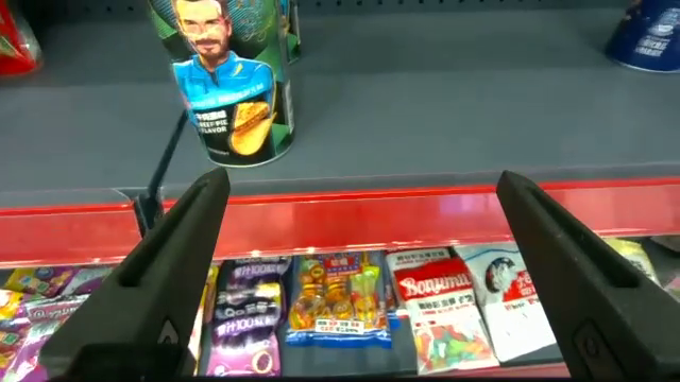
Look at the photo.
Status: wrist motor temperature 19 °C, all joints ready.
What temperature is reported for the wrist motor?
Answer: The wrist motor is reported to be at 19 °C.
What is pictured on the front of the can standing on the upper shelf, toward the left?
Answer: It shows a bearded man in a blue top, along with a picture of a filled pastry.
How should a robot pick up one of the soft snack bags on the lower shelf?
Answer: It should grip the bag gently by an edge so that the contents aren't crushed and the packaging doesn't tear.
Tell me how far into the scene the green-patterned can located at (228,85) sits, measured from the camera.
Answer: From the look of it, the green-patterned can located at (228,85) is 19cm from the camera.
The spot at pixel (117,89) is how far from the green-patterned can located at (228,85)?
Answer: Straight-line distance, the green-patterned can located at (228,85) to the spot at pixel (117,89): 17cm.
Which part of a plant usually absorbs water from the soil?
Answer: The roots usually absorb water from the soil.
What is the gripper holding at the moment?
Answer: Nothing
